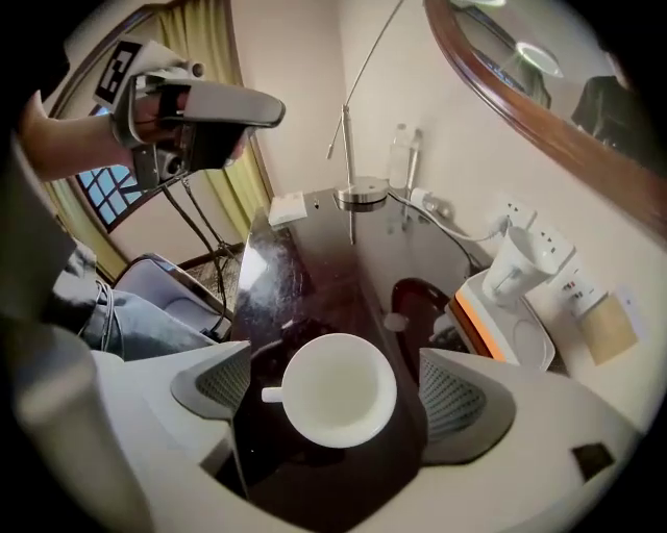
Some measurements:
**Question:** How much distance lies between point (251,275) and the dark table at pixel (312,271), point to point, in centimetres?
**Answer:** 13.7 centimetres

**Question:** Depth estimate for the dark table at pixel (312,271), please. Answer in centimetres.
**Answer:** 30.5 centimetres

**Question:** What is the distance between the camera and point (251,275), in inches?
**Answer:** 12.5 inches

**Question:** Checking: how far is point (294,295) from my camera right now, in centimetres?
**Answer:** 27.2 centimetres

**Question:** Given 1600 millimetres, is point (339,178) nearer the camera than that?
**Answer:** yes

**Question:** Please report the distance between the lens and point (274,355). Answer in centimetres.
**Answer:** 20.5 centimetres

